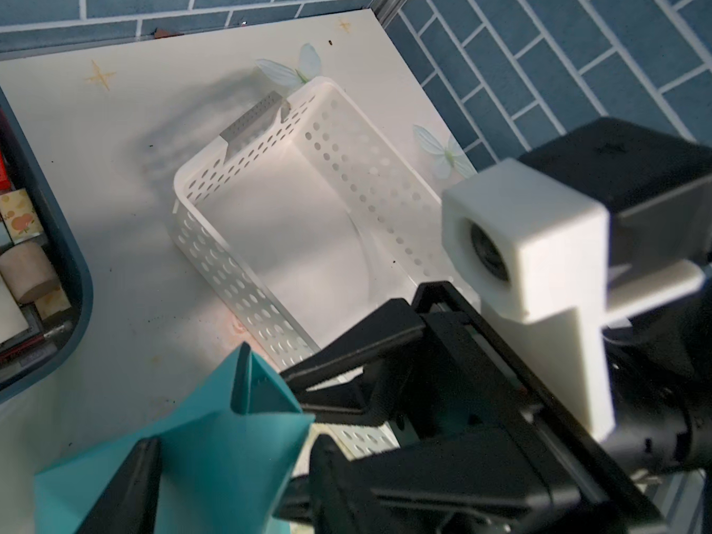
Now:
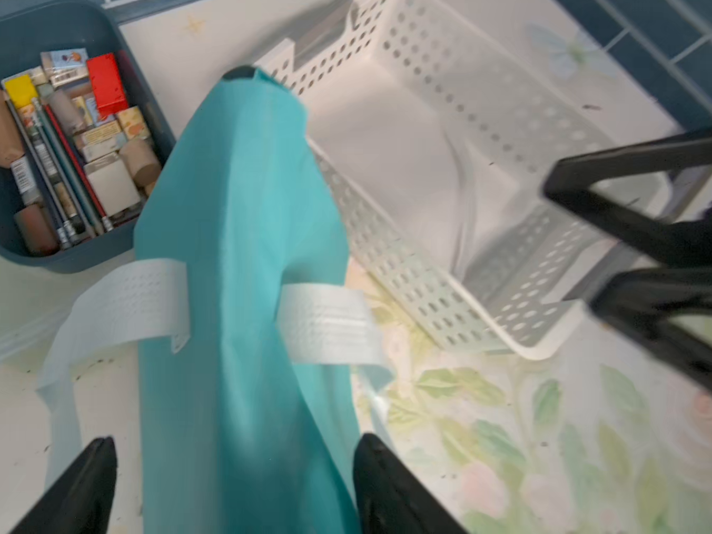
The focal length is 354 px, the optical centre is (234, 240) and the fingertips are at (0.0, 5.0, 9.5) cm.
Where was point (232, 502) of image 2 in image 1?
out of view
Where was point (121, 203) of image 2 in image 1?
[0, 335]
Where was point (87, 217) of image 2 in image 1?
out of view
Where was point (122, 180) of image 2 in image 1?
[3, 307]
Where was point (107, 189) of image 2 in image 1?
out of view
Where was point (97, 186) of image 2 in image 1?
out of view
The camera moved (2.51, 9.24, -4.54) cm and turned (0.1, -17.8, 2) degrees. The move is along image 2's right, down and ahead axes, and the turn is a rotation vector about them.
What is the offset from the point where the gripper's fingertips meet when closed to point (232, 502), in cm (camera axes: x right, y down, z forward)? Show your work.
Same point in image 1: out of view, so can't triangulate
Depth ≈ 7.9 cm
Right of the camera ≈ 0.0 cm
Down from the camera ≈ 5.5 cm
Offset = (right, down, depth) − fingertips = (0.0, 5.5, 7.9) − (0.0, 5.0, 9.5) = (0.0, 0.5, -1.6) cm
Would the fingertips close on that exact spot? yes
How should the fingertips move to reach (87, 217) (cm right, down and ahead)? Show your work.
Same point in image 1: out of view, so can't triangulate
Depth ≈ 31.6 cm
Right of the camera ≈ -13.1 cm
Down from the camera ≈ -1.9 cm
Offset = (right, down, depth) − fingertips = (-13.1, -1.9, 31.6) − (0.0, 5.0, 9.5) = (-13.1, -6.9, 22.1) cm
Would the fingertips close on that exact spot? no
